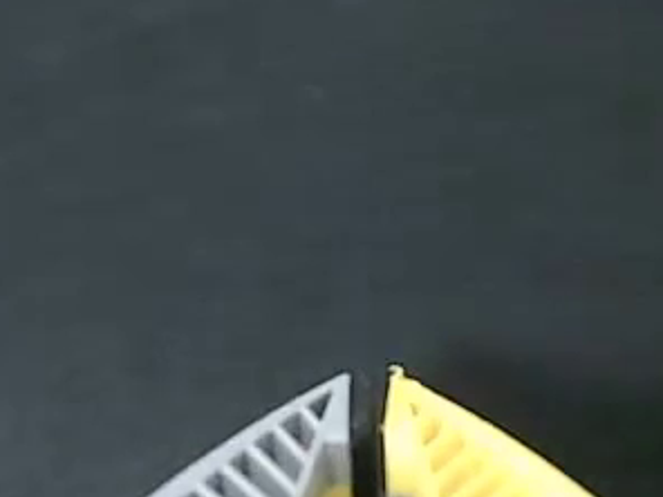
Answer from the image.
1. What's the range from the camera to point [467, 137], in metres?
0.137 metres
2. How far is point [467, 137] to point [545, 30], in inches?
0.7 inches
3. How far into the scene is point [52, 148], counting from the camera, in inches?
5.8 inches
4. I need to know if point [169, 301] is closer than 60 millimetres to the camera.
no
